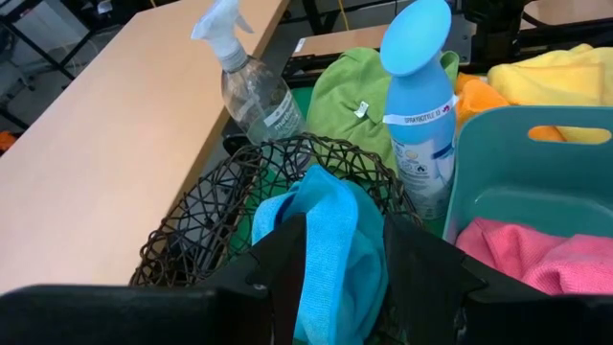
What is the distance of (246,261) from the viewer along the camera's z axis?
0.071 meters

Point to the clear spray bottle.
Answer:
[257,91]

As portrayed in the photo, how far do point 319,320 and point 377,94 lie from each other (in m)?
0.363

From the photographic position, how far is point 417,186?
32.7 cm

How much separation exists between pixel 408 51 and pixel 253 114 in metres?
0.229

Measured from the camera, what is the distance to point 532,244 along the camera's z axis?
29.2 cm

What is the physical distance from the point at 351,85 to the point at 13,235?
0.765 metres

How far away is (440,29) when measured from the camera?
0.211 m

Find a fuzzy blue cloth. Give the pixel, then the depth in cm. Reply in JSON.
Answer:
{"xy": [330, 242], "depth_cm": 26.8}

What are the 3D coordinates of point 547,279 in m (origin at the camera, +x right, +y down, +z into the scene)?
(0.163, 0.071, 0.210)

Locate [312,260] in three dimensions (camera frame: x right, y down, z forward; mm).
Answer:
(3, 72, 266)

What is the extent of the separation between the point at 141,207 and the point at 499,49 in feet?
2.136

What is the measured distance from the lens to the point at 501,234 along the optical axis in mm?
304

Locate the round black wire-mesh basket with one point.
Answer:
(206, 222)

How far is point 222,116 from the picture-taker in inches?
25.78

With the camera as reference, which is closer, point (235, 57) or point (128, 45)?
point (235, 57)

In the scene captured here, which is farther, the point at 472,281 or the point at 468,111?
the point at 468,111

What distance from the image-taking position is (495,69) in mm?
412

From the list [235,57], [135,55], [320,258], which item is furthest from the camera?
[135,55]

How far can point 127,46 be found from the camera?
113.2 cm
